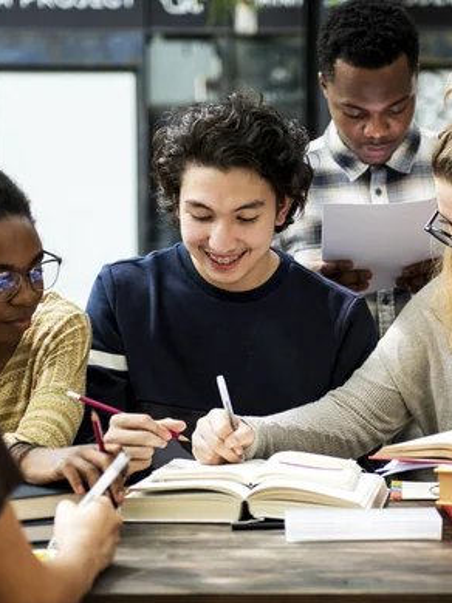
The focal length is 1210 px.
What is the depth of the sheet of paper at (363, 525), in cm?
217.6
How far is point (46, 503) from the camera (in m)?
2.172
